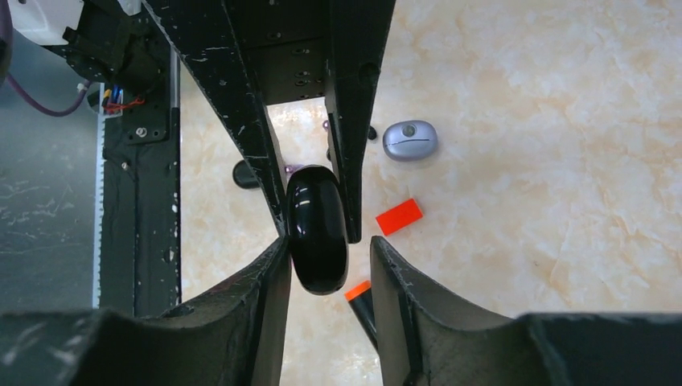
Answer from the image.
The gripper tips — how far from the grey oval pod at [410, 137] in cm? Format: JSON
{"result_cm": 28.2}

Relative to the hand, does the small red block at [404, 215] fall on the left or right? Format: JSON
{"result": "right"}

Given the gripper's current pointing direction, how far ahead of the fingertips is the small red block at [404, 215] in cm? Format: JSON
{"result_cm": 16.5}

